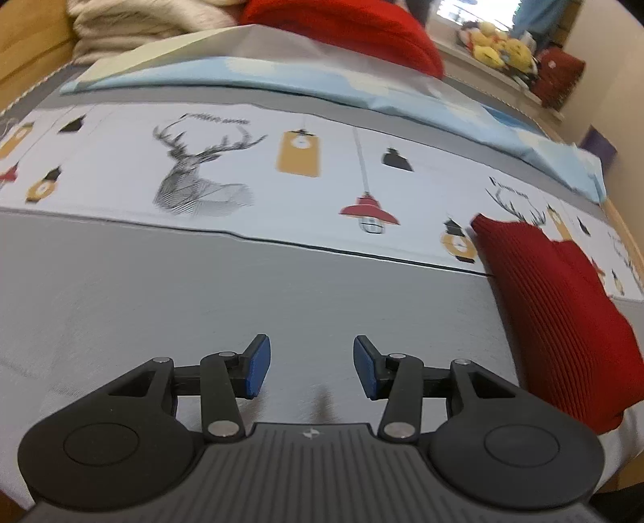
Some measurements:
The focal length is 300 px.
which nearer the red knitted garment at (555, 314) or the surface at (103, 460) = The surface at (103, 460).
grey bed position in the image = (281, 290)
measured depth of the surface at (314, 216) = 0.363 m.
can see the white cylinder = 0.
